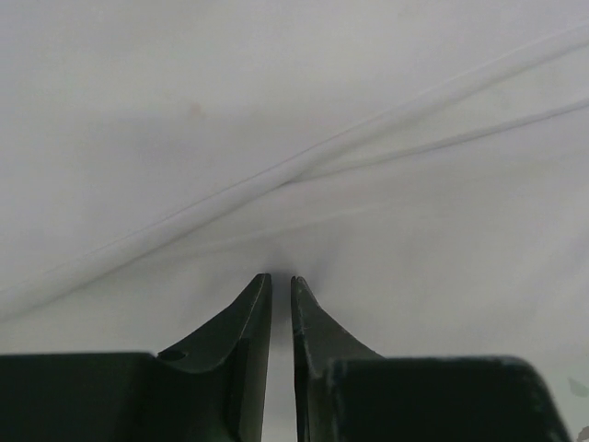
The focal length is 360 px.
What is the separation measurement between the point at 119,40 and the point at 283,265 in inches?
4.15

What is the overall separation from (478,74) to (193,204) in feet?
0.401

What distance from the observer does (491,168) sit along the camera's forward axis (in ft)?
0.480

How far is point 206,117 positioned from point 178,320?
88mm

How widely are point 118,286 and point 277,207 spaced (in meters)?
0.076

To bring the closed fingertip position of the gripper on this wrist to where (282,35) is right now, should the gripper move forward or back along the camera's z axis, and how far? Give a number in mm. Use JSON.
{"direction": "back", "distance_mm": 18}

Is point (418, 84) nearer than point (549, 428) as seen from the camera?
No

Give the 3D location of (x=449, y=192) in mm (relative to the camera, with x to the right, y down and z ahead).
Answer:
(62, -13, 148)

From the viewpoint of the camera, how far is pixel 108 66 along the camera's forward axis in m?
0.130

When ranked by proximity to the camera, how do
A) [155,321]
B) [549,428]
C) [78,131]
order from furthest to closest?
[155,321] → [78,131] → [549,428]

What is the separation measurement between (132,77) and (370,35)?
0.089 m

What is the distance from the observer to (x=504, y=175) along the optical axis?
0.147m

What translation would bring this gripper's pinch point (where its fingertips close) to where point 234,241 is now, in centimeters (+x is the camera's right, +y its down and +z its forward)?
(-1.9, -1.7, 0.1)

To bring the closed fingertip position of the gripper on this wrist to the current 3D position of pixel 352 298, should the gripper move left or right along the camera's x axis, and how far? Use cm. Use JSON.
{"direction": "right", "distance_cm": 3.1}

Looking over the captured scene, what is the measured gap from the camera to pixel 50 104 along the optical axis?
13.3 centimetres

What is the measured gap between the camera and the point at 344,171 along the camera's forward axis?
0.144 metres

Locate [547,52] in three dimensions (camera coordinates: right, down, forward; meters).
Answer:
(0.094, -0.066, 0.136)

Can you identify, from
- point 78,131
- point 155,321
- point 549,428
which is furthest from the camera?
point 155,321

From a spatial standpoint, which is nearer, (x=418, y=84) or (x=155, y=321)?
(x=418, y=84)

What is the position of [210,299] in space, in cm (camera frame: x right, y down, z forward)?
(-3.9, 3.3, 15.5)

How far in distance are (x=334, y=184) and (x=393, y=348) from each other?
82 millimetres

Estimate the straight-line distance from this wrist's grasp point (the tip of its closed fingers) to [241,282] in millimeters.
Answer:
18

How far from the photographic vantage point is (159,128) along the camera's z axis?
13.7cm

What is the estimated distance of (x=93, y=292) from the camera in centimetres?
15.2

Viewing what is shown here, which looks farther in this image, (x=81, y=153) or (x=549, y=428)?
(x=81, y=153)

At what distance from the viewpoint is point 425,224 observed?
151mm

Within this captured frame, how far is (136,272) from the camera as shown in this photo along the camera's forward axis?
151 millimetres
